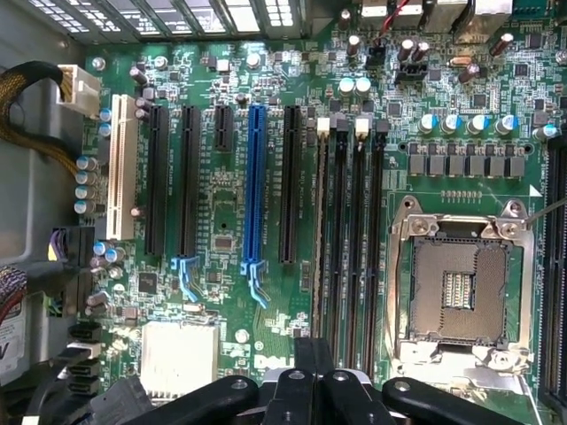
<question>What distance is the ram from the camera at? In meters, please. Digits only.</question>
<answer>0.200</answer>
<question>will need to grip the processor socket, how wide is it
In meters, please. Digits only.</question>
<answer>0.048</answer>
<question>How far away does the processor socket sit from the point where this was shot? In meters, please. Digits only.</question>
<answer>0.194</answer>
